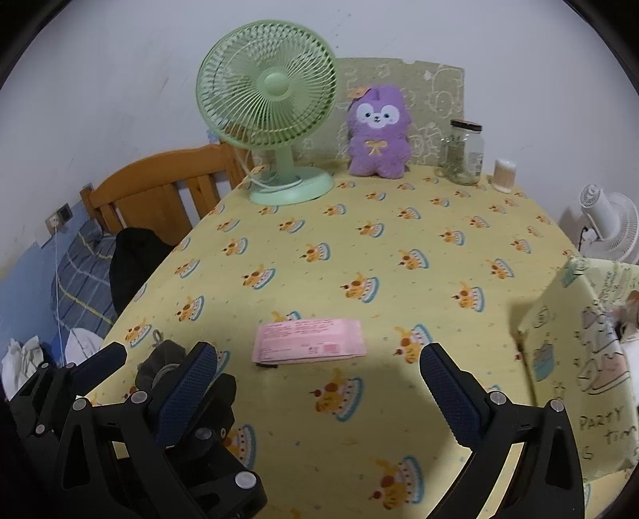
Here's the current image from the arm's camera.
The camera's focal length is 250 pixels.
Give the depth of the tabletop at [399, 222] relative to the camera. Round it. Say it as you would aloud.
thirty-four centimetres
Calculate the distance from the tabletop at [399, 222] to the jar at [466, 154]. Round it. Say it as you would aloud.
twenty-six centimetres
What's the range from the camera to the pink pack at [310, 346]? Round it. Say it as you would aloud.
nineteen centimetres
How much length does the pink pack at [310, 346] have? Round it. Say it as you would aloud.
nine centimetres
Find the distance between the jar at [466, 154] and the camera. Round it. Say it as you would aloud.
thirty-nine centimetres
